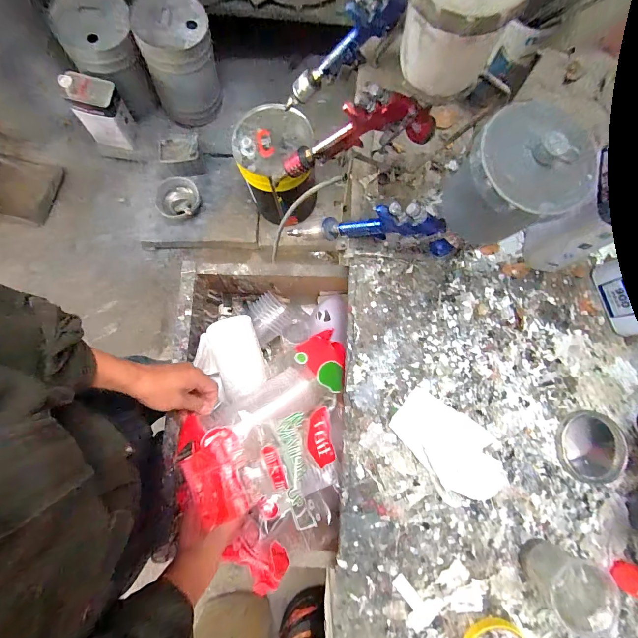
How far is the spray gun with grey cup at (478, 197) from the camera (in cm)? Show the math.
Endpoints: (328, 238), (547, 102)
Actual size ≈ 33.3 cm
Size in pixels = sqrt((547 - 328)^2 + (238 - 102)^2) = 258 px
Focal length ≈ 330 px
Depth = focal length * actual size / size in pixels = 330 * 33.3 / 258 = 42.6 cm
